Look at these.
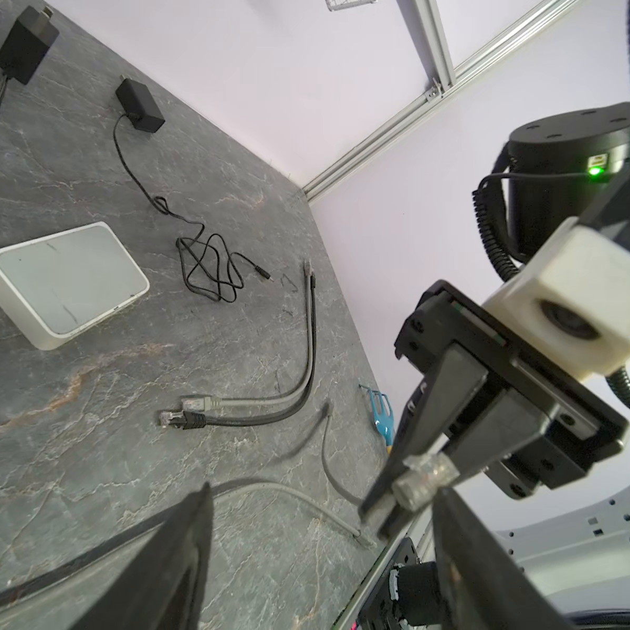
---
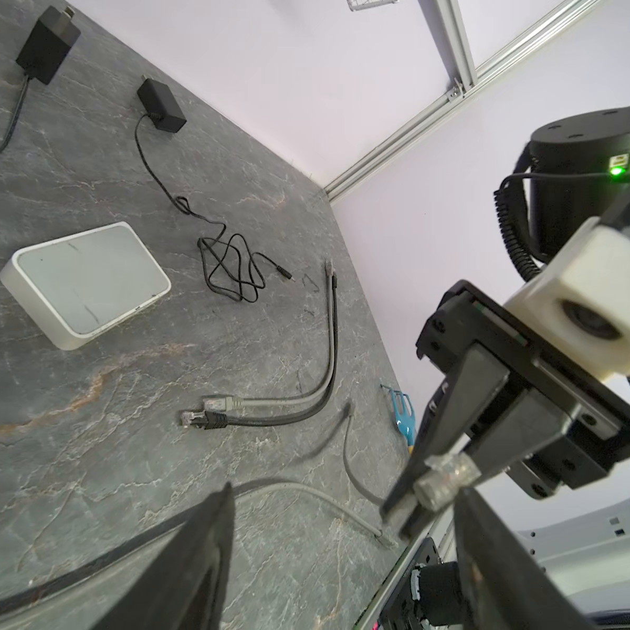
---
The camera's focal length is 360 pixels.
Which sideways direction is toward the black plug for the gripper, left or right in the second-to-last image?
left
